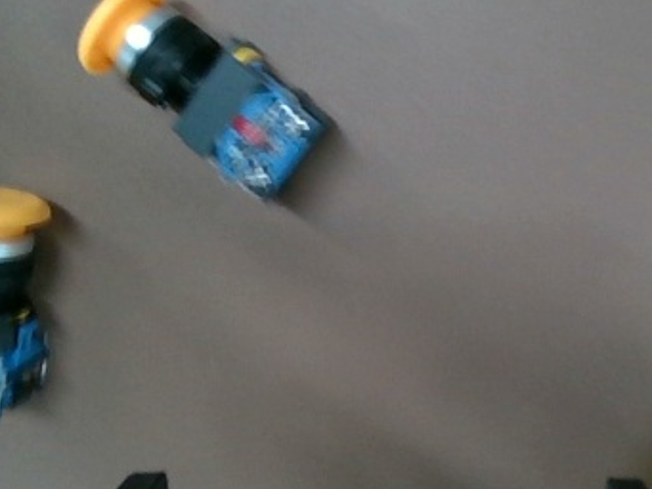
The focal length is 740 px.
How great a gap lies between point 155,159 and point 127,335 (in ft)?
0.23

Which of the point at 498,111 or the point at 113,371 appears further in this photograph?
the point at 113,371

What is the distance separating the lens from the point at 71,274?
0.30 metres

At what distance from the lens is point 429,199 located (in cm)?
26.6

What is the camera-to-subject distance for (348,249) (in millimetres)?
276

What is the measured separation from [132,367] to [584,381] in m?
0.17

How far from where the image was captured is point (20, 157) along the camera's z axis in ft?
0.97

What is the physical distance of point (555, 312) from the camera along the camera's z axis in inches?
10.36

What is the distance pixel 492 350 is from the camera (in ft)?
0.89

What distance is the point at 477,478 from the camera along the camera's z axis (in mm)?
280

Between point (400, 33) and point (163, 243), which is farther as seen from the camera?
point (163, 243)

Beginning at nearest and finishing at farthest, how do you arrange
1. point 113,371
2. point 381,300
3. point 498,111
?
point 498,111
point 381,300
point 113,371

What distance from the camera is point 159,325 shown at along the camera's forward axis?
29.7cm

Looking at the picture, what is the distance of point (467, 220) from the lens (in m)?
0.27

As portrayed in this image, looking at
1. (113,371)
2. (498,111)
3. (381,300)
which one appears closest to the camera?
(498,111)

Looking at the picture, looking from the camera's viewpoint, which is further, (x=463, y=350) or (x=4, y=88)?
(x=4, y=88)

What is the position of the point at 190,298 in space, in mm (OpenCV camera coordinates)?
(-50, 21, 292)

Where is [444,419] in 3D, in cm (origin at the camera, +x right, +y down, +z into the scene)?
(4.5, 6.6, 27.9)

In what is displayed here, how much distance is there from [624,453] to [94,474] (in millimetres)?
207

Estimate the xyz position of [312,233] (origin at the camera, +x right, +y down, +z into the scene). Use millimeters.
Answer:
(-4, -4, 278)

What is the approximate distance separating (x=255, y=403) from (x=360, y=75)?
131mm

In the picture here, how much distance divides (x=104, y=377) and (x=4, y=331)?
0.04 m

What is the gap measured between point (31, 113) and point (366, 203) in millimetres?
129
